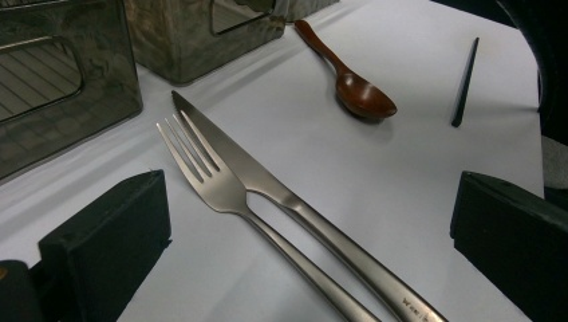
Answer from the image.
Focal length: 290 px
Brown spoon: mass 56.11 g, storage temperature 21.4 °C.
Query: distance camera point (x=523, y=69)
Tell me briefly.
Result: Close to 36.1 cm.
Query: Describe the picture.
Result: A metal fork and knife lie on a white surface near a brown spoon, a thin dark stick and translucent containers, with dark gripper fingers at the edges.
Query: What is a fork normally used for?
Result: It is used for picking up and eating food.
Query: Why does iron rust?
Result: Iron rusts because it reacts with oxygen and water.
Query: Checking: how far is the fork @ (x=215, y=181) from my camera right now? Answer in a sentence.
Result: The camera is 16.9 cm from the fork @ (x=215, y=181).
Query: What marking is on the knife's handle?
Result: Small engraved lettering
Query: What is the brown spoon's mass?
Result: The brown spoon's mass is 56.11 g.
